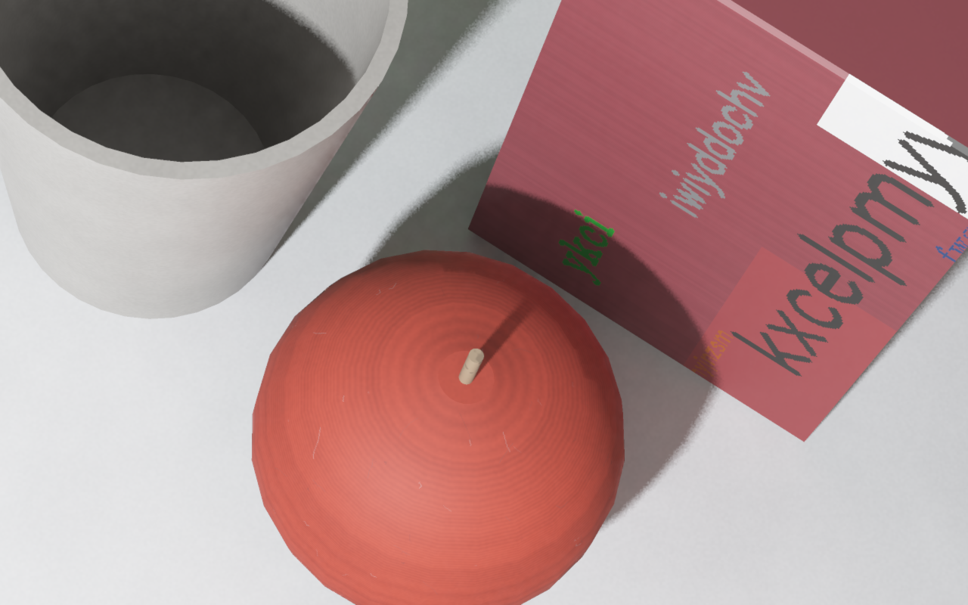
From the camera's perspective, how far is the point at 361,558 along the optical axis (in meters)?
0.466

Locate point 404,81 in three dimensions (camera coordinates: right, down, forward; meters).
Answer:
(-0.016, -0.044, 0.548)

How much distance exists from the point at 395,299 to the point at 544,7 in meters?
0.111

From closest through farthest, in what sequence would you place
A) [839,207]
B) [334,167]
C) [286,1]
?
[839,207]
[286,1]
[334,167]

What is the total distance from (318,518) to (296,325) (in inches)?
1.38

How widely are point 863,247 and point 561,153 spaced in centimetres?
6.0

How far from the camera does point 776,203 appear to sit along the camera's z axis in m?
0.467

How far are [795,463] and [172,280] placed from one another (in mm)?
125

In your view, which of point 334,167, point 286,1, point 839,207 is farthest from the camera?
point 334,167

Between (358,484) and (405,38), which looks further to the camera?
(405,38)

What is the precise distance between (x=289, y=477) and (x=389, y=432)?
2.1 centimetres

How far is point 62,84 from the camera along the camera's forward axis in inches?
20.61

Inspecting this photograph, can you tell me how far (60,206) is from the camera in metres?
0.468

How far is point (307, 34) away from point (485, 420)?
8.4 cm

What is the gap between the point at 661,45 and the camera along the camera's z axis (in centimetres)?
44.6

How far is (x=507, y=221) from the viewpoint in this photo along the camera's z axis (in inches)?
20.71

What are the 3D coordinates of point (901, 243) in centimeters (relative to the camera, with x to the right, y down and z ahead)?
(6.8, -1.0, 45.5)

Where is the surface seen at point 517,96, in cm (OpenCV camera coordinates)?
(0.7, -4.1, 55.1)

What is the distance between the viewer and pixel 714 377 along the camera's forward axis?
0.532 metres

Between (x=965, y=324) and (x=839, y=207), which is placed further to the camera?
(x=965, y=324)

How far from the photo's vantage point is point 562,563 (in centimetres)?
47.6

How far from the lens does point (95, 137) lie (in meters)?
0.528
